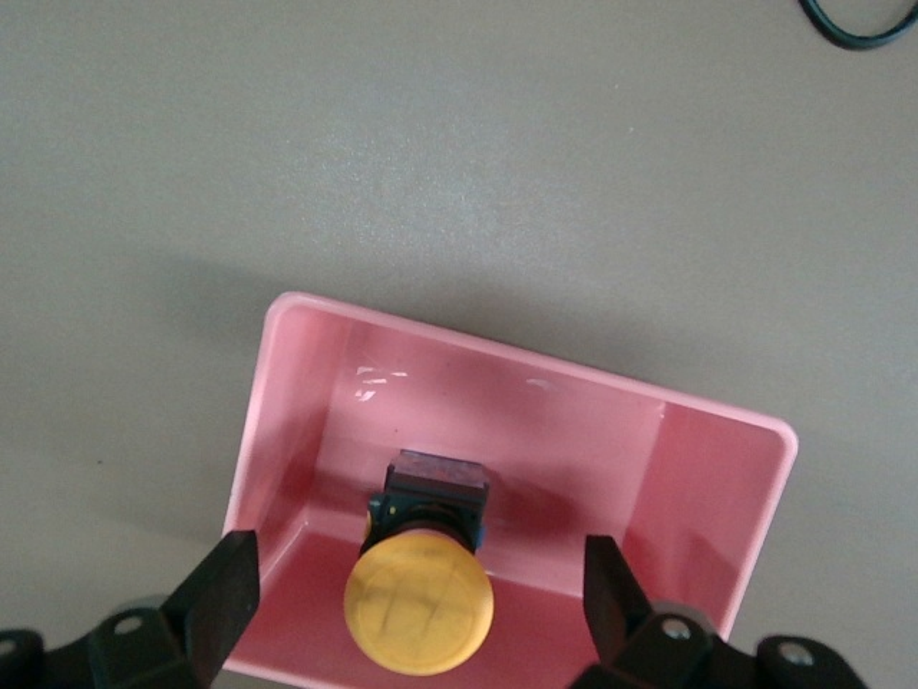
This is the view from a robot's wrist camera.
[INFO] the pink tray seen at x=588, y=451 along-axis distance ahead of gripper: 55 millimeters
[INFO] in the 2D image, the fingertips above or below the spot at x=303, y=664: above
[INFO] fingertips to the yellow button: 25 millimeters
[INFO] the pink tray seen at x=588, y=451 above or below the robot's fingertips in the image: above
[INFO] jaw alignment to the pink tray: right: 61 millimeters; up: 12 millimeters
